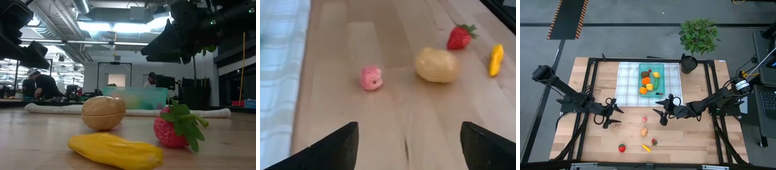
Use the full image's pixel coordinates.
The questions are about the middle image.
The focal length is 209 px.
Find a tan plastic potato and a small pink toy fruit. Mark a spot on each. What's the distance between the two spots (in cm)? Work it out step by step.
Tan plastic potato: at (437, 65), depth ~ 24.3 cm
Small pink toy fruit: at (371, 78), depth ~ 24.4 cm
Gap across the image ~ 7.9 cm
Depth gap = 24.4 - 24.3 = 0.1 cm
Total distance = sqrt(gap across the image**2 + depth gap**2) = sqrt(7.9**2 + 0.1**2) = 7.9 cm
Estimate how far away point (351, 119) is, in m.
0.225
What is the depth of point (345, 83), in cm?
26.2
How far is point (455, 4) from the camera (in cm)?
42.1
